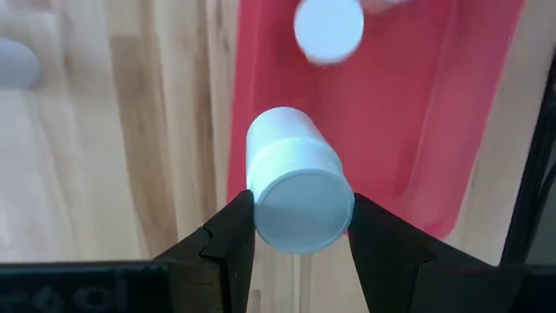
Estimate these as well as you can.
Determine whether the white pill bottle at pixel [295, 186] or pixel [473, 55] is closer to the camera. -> the white pill bottle at pixel [295, 186]
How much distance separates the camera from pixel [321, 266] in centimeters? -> 31.9 cm
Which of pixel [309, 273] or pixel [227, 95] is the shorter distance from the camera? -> pixel [227, 95]
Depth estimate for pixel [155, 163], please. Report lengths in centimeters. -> 28.2 cm
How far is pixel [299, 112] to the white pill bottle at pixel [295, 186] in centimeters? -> 6.8 cm
